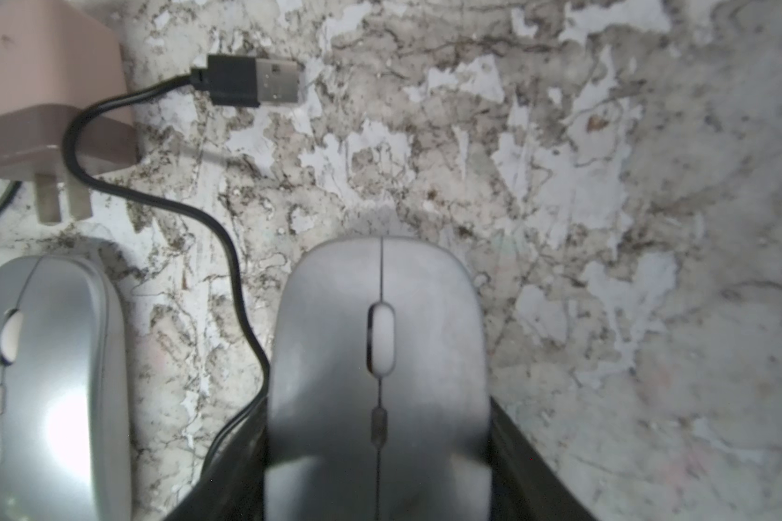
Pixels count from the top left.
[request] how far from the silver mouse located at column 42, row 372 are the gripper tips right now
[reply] about 105 millimeters
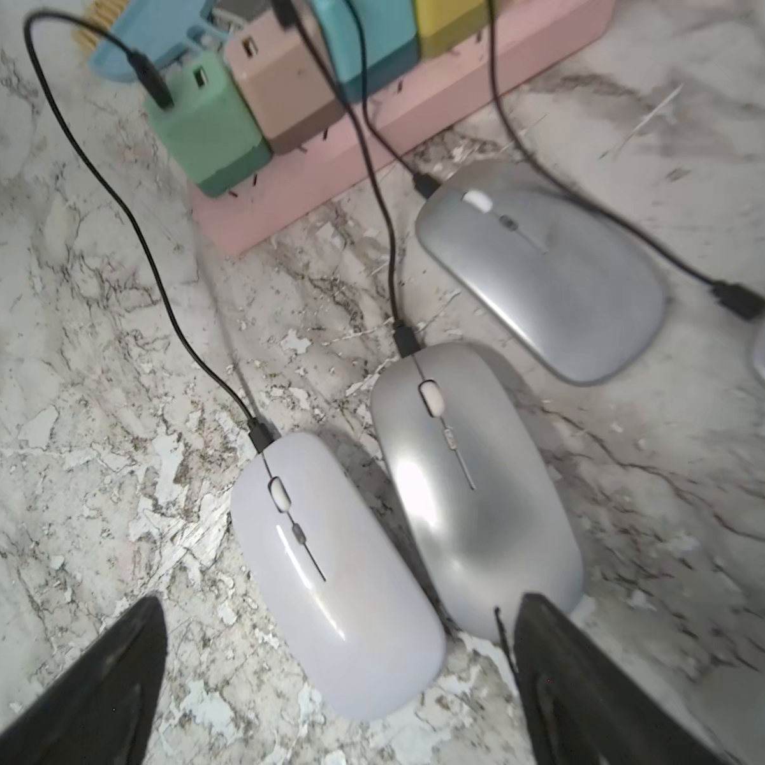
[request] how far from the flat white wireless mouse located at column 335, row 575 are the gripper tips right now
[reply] about 73 millimeters
